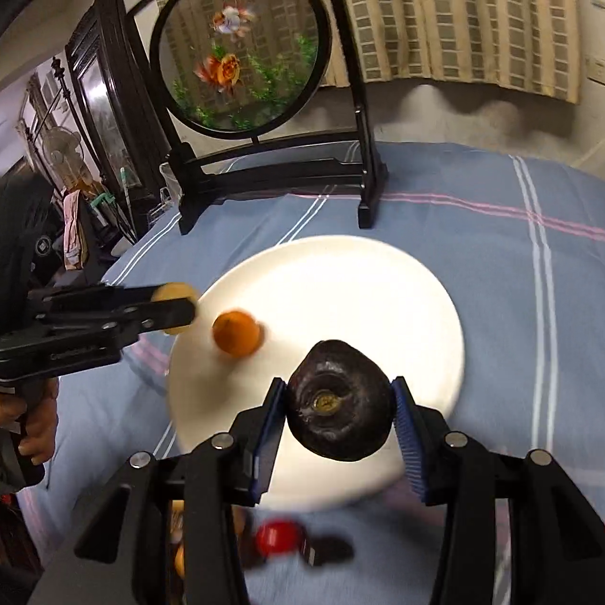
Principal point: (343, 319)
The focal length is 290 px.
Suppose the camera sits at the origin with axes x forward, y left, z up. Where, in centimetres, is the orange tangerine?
24.5, 9.2, -1.8
